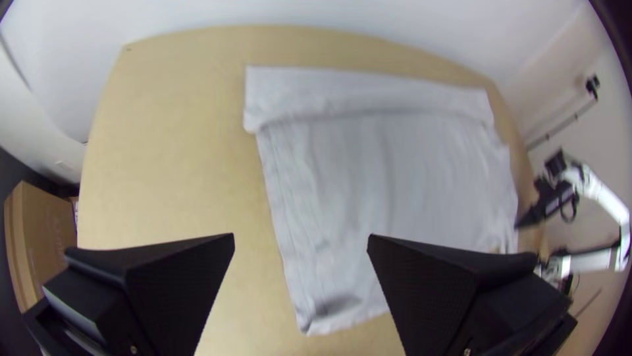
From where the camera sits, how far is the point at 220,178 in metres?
0.281

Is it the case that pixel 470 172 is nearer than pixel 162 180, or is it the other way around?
pixel 162 180

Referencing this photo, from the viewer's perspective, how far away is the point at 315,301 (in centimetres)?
25.3

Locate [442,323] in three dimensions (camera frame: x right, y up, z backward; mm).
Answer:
(41, -42, -47)

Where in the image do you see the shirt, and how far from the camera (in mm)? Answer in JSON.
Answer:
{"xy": [395, 178], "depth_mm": 335}

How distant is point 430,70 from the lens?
0.478m

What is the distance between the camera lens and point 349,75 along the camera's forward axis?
0.392 meters

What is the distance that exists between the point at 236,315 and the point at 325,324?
0.111 metres

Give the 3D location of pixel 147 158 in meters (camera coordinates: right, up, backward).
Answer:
(-0.216, 0.031, -0.267)

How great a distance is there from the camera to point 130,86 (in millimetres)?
295

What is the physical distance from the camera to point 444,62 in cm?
52.3

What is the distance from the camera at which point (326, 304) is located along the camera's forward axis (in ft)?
0.833

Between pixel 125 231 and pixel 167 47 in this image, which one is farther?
pixel 167 47

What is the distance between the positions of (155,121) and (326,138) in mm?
264

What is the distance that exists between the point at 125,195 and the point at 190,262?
0.888 ft

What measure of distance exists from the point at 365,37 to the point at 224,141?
16.69 inches

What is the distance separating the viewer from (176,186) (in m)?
0.264

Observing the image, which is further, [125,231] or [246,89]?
[246,89]
